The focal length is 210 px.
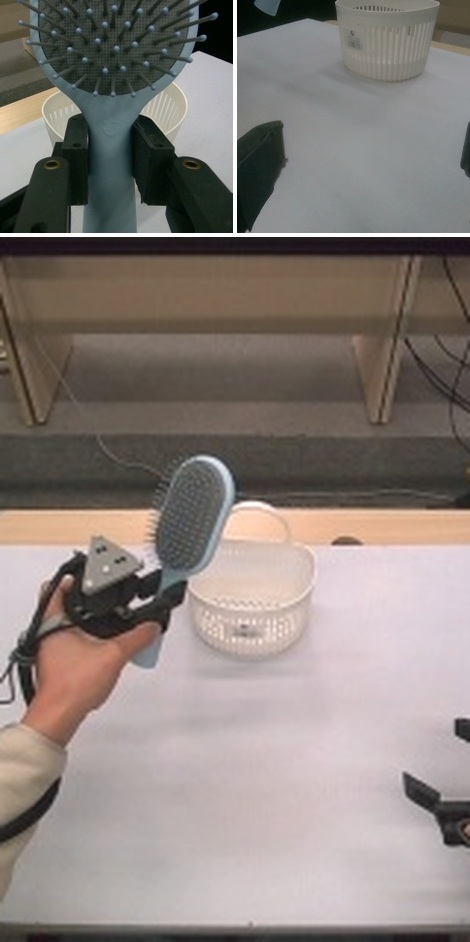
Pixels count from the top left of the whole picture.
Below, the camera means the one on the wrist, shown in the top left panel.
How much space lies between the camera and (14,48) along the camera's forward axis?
202.6 centimetres

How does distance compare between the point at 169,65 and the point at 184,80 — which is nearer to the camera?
the point at 169,65

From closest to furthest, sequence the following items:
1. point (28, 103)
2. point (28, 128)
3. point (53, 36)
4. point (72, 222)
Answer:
point (53, 36) → point (72, 222) → point (28, 128) → point (28, 103)

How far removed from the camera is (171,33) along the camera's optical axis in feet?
0.276

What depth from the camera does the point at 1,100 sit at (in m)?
1.433

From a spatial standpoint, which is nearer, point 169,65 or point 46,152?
point 169,65

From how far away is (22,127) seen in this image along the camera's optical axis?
1.098 ft

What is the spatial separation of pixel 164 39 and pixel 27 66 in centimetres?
194.8

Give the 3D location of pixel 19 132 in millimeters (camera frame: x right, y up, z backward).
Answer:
(-157, -26, -326)

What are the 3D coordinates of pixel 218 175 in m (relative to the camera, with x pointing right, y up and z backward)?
(0.135, -0.079, -0.299)

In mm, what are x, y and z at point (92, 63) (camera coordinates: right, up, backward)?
(-10, 21, -84)

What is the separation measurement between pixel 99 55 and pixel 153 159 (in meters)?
0.045

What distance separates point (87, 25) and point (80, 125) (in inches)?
1.62

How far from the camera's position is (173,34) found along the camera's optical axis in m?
0.080

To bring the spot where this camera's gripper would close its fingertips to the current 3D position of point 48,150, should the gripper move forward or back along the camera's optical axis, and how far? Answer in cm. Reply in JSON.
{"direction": "forward", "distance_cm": 19.0}

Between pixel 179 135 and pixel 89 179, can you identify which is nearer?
pixel 89 179

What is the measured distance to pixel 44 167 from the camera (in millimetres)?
67

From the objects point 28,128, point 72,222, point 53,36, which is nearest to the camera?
point 53,36

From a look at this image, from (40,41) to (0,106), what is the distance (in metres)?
1.520

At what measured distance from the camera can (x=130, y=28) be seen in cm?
8.0

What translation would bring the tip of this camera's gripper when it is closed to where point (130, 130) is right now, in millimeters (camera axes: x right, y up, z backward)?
(10, 1, 19)

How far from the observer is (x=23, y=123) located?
1.209ft

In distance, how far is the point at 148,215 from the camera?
249mm

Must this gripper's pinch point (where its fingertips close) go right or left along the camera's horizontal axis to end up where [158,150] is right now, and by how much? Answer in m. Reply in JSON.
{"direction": "right", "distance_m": 0.019}

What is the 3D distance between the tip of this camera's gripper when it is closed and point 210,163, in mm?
247
